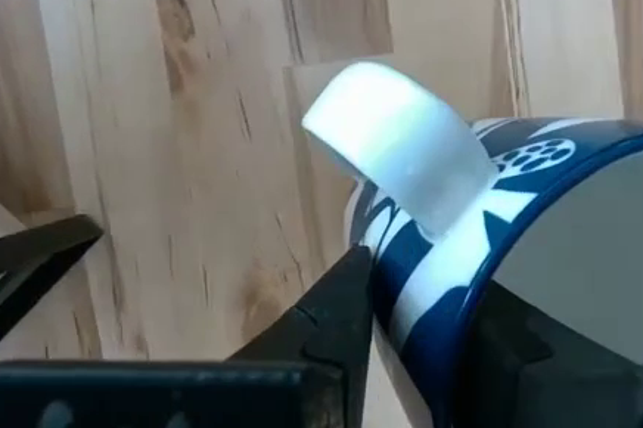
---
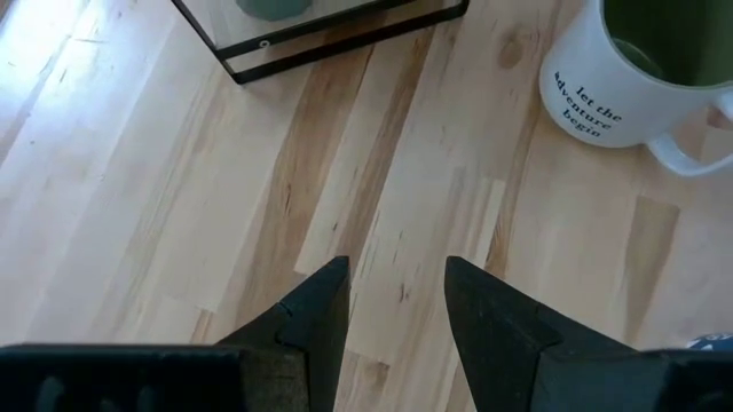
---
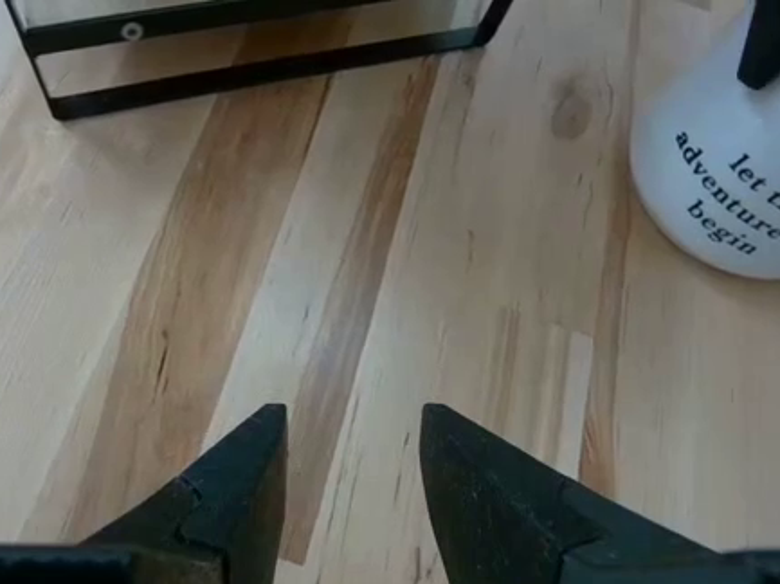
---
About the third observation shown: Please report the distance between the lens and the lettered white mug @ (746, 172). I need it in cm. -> 20.4
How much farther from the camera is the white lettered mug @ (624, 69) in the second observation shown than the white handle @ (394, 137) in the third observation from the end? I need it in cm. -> 11.8
